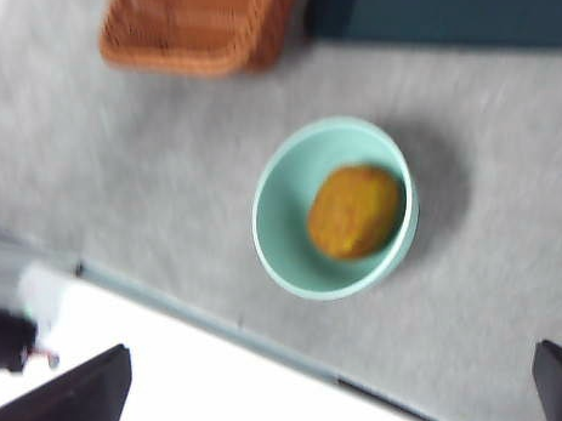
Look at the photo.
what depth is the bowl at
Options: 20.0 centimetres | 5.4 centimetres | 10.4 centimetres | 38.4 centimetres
38.4 centimetres
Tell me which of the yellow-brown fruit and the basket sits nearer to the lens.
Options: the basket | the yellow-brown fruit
the yellow-brown fruit
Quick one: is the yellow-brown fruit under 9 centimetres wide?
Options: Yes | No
Yes
